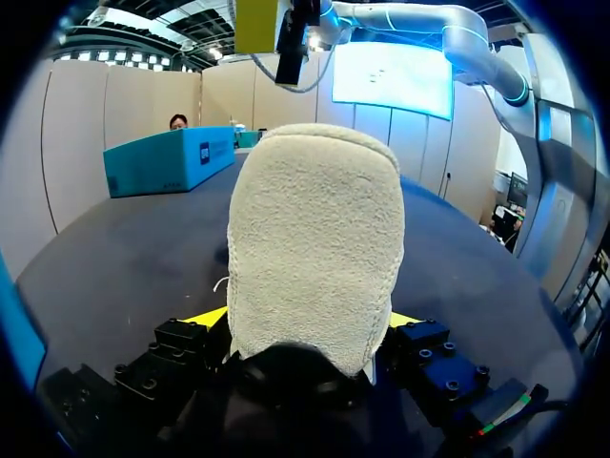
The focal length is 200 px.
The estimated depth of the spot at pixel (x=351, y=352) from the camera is 2.7 in.
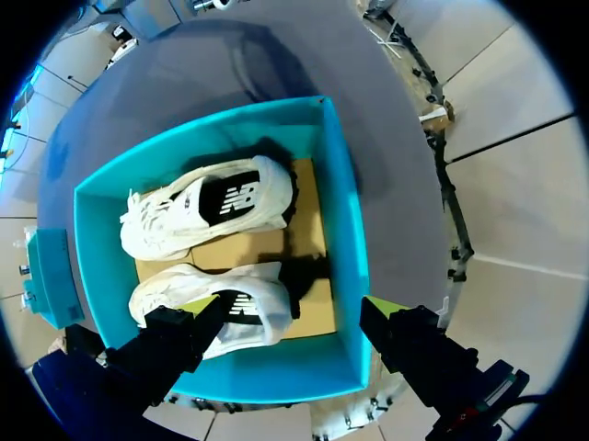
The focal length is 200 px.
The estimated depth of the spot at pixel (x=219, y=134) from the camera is 6.7 in.
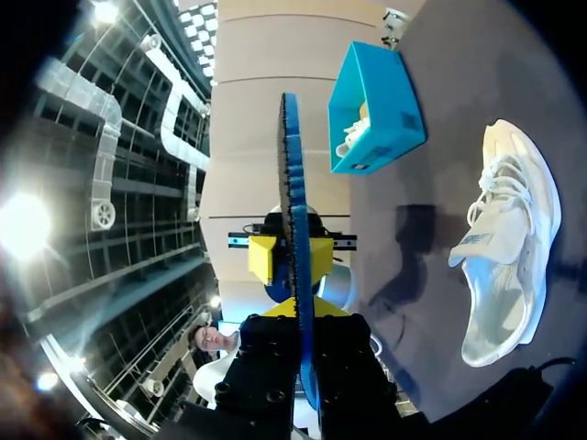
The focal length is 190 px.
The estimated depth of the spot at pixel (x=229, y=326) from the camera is 66.9 in.
